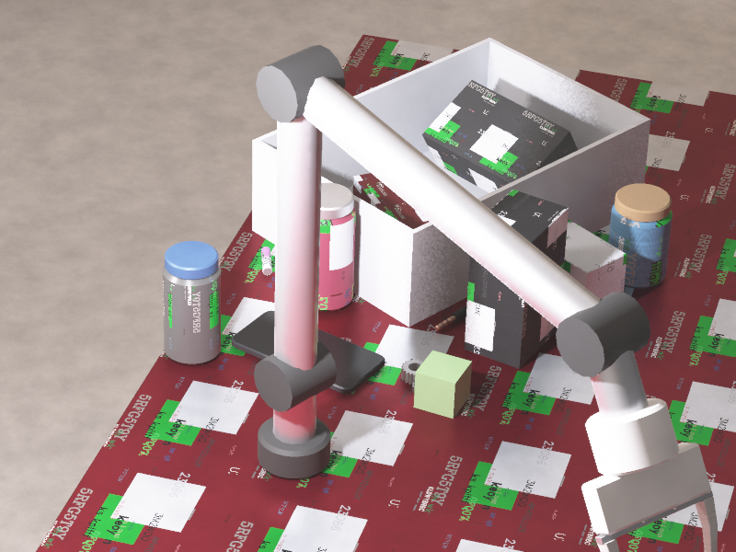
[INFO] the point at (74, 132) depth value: 4.79 m
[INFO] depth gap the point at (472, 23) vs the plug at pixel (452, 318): 2.32 m
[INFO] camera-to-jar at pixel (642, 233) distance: 2.90 m
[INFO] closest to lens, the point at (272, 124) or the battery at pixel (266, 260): the battery at pixel (266, 260)
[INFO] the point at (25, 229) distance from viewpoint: 4.51 m
